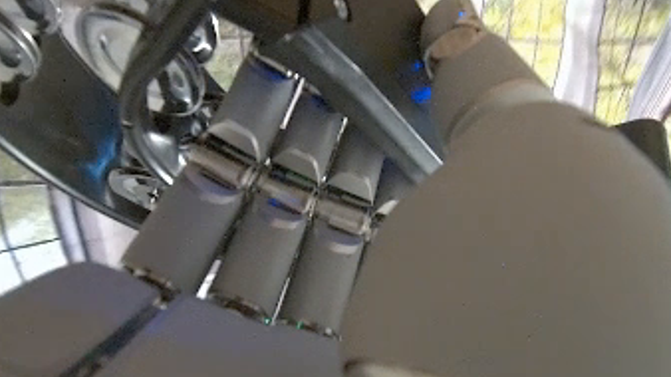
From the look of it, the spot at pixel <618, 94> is 84.2 cm from the camera.
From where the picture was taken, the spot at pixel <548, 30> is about 69.2 cm away.
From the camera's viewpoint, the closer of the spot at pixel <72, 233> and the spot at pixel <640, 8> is the spot at pixel <72, 233>.
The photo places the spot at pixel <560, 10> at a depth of 69.5 cm.
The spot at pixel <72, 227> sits 52.9 cm from the camera.
